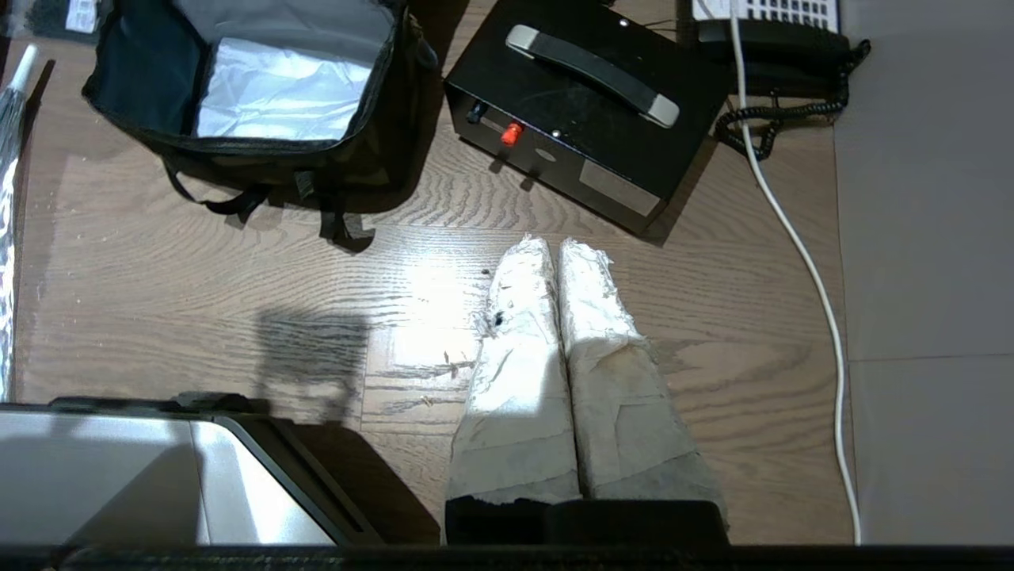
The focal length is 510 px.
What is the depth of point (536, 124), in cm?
54.7
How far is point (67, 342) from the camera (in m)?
0.658
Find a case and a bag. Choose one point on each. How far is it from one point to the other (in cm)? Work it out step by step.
Case: pixel (591, 120), depth: about 54.5 cm
Bag: pixel (261, 162), depth: about 55.2 cm
Difference in the image plane: about 36.0 cm
Depth difference = 55.2 - 54.5 = 0.7 cm
Straight-line distance = sqrt(difference in the image plane^2 + depth difference^2) = sqrt(36.0^2 + 0.7^2) = 36.0 cm
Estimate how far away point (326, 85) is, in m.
0.711
